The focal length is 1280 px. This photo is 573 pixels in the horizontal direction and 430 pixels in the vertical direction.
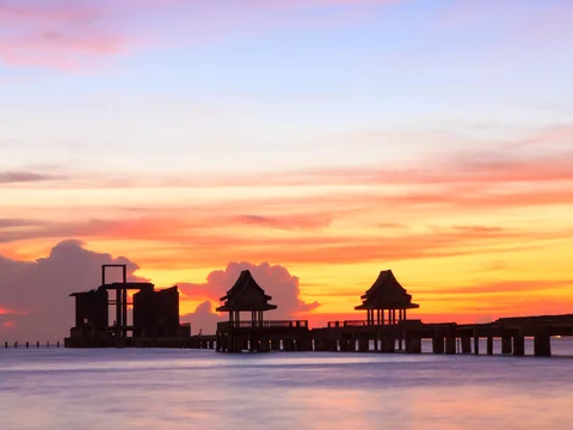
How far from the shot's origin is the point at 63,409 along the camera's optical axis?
53.5 metres

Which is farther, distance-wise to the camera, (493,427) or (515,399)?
(515,399)

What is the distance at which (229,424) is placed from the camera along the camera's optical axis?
45249 mm

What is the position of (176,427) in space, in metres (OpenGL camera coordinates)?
(-3.79, -7.28, -44.12)

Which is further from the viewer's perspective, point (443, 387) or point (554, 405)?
point (443, 387)

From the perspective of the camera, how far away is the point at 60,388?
70666 millimetres

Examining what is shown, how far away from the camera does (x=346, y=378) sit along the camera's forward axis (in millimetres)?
76023

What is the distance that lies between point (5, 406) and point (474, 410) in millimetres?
20334

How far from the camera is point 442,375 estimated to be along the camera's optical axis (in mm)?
77113

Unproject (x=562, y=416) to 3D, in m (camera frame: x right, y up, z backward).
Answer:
(9.86, -7.18, -45.61)

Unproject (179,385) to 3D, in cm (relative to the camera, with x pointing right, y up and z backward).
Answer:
(-598, -952, -7187)

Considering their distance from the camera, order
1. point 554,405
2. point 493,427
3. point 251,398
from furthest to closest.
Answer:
point 251,398 > point 554,405 > point 493,427

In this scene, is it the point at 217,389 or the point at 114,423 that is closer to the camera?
the point at 114,423

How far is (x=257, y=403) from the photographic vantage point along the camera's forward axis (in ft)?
184

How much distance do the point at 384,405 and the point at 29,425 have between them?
48.8 ft

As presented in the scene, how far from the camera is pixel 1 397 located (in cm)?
6288

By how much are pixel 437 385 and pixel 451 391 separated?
508 cm

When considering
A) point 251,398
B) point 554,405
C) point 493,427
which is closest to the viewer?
point 493,427

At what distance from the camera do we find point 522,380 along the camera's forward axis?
68.4 meters

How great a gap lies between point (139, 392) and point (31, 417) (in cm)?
1623

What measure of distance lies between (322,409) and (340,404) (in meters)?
2.62

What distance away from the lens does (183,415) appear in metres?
49.3

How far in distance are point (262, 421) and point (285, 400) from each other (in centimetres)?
1033
